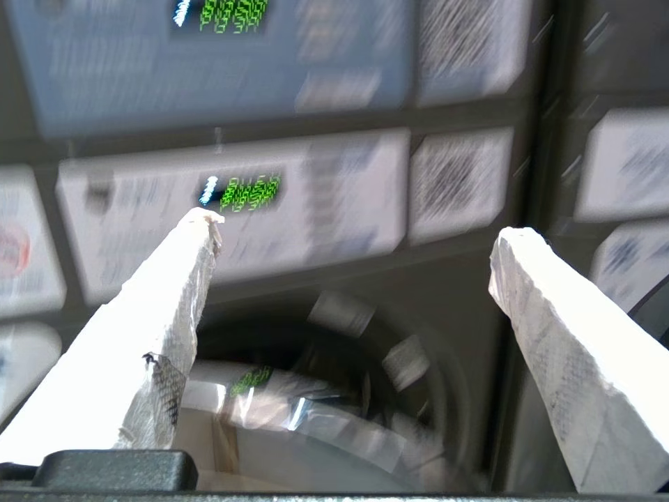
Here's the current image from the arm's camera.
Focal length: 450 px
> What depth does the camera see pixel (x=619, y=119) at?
Roughly 45.5 centimeters
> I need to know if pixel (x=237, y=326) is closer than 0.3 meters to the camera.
No
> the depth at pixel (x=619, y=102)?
Roughly 44.8 centimeters
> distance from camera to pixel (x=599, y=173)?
Roughly 47.8 centimeters
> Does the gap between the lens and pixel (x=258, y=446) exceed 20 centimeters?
Yes
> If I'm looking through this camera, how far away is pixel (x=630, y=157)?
Roughly 47.6 centimeters
